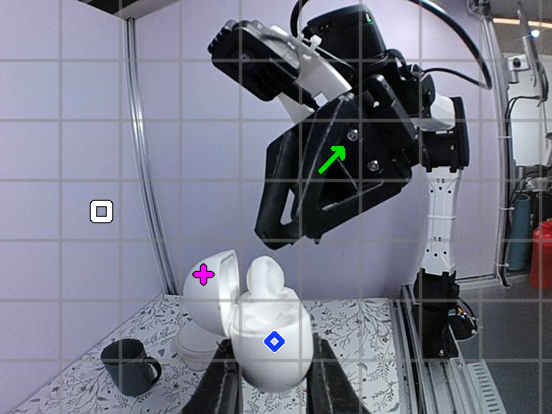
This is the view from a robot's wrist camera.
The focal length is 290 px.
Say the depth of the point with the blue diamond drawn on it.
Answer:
Approximately 7.0cm
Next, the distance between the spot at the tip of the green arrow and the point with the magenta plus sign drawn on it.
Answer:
Approximately 10.9cm
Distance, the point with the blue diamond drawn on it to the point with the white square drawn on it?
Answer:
Approximately 78.8cm
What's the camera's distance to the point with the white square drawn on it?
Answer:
Approximately 70.5cm
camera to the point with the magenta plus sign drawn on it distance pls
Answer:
Approximately 8.2cm
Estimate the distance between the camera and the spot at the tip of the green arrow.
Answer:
Approximately 15.9cm
